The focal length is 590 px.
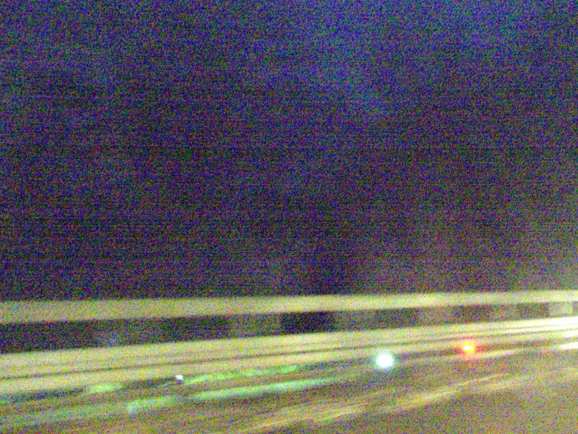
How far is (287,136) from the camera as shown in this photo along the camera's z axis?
17.0 meters

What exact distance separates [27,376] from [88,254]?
19446 mm

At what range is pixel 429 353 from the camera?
7337 millimetres

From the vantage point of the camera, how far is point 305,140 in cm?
2114

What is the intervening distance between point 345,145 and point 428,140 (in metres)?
2.83

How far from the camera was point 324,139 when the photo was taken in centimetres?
2010

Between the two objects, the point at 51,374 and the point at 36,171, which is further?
the point at 51,374

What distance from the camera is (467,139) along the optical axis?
1457cm

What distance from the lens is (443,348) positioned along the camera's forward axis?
24.8ft

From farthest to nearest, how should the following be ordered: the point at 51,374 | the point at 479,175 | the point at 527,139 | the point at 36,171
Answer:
the point at 51,374
the point at 527,139
the point at 479,175
the point at 36,171

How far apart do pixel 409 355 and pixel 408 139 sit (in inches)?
318

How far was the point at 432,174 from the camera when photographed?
59.6 ft

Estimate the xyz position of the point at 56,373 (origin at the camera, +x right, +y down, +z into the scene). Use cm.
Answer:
(-1318, 873, 3582)

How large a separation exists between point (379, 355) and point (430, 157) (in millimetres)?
10688

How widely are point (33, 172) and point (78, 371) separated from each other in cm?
2652

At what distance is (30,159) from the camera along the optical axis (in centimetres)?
1166

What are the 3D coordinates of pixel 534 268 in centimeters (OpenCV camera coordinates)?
(2296, 456, 5278)

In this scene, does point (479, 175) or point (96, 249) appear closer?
point (479, 175)

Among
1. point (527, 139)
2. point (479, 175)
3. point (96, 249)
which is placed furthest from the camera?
point (96, 249)

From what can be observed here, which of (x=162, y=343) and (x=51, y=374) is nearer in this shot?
(x=162, y=343)

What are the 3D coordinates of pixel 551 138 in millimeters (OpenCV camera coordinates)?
(7074, -2048, 15366)

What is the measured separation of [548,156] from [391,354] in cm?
1204

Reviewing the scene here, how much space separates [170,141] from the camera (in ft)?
67.3
